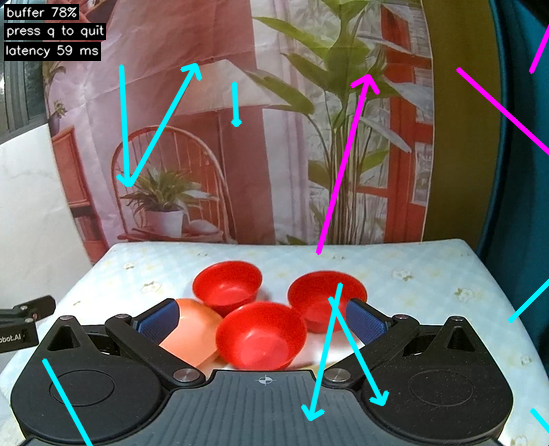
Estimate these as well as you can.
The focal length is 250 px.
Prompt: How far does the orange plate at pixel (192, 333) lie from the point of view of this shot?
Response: 38.2 cm or so.

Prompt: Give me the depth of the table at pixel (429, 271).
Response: It's about 43.8 cm away.

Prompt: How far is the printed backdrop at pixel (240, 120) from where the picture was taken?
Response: That's 54.8 cm.

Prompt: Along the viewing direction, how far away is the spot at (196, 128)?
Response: The camera is 58.0 cm from the spot at (196, 128).

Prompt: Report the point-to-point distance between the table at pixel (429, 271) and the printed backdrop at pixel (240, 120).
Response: It comes to 52.5 cm.

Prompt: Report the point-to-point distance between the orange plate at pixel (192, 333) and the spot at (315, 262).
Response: Best guess: 28.3 cm.

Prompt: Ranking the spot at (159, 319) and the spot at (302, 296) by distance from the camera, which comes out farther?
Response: The spot at (302, 296) sits farther back.

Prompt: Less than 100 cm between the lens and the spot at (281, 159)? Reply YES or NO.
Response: YES

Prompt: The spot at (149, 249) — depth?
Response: Around 65.2 cm.

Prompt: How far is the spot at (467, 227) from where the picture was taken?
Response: Maybe 55.1 cm.

